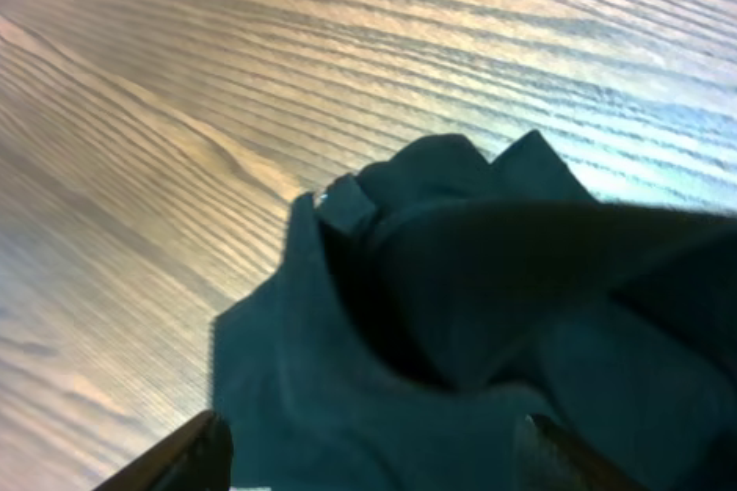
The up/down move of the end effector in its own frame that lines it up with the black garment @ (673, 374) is 0.042 meters down.
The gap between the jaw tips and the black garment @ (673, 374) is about 0.137 meters.
